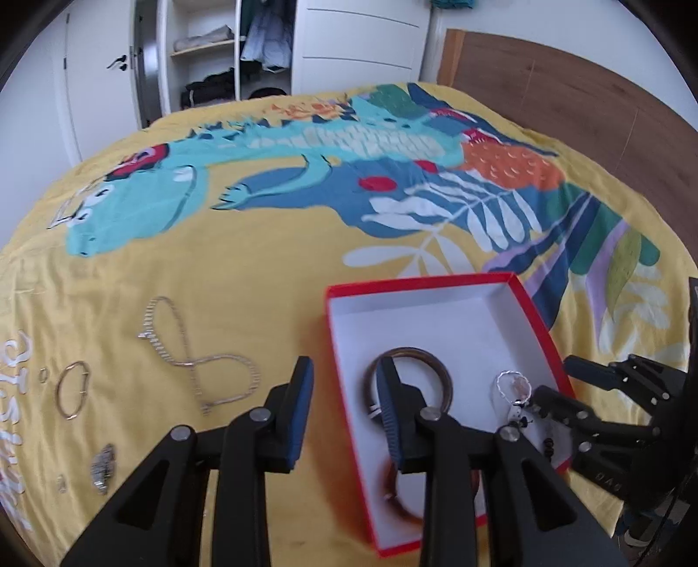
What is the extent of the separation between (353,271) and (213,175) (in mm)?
327

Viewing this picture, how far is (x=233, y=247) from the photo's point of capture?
0.933ft

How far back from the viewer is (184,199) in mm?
347

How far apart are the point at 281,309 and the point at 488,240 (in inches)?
11.29

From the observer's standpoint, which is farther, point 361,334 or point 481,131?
point 481,131

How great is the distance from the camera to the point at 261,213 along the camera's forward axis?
1.065ft

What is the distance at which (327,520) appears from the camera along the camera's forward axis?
13.3 centimetres

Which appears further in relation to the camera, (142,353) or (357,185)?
(357,185)

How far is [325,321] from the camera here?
0.775 ft

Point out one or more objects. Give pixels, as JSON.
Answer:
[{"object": "silver twisted ring bracelet", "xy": [513, 388]}, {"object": "small brooch", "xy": [103, 469]}, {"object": "thin gold bangle", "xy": [72, 388]}, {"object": "dark brown bangle", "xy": [441, 371]}, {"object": "wooden headboard", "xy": [589, 100]}, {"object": "silver chain necklace", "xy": [189, 363]}]

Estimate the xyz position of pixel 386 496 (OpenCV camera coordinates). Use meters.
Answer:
(0.029, 0.141, 0.146)

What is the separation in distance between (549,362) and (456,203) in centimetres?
27.6

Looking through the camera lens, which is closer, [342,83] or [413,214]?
[413,214]

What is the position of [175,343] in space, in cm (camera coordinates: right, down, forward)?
(-15.7, 4.6, 20.8)

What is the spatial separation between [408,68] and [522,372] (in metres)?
1.65

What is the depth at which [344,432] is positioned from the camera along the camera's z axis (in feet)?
0.58

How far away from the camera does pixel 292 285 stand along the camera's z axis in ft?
0.84

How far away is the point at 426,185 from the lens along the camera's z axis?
0.40 metres
